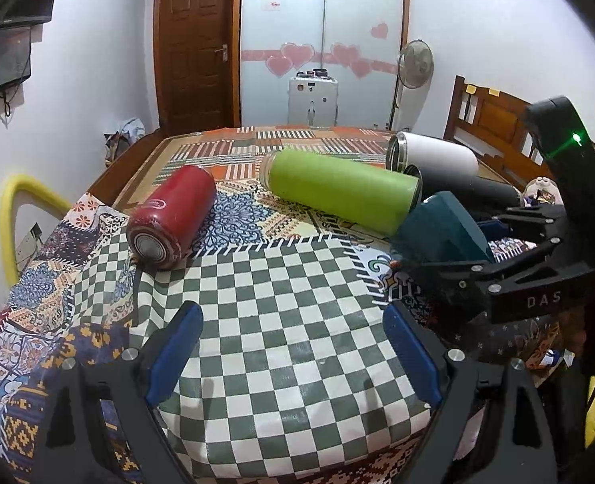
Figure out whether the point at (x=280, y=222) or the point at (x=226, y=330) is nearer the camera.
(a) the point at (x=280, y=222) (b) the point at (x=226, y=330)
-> (b) the point at (x=226, y=330)
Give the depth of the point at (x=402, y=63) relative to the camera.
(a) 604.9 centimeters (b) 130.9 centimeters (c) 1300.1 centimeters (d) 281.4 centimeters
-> (b) 130.9 centimeters
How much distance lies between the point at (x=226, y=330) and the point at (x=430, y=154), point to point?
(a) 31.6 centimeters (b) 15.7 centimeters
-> (a) 31.6 centimeters
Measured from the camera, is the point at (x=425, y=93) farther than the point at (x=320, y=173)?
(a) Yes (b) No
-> (a) Yes
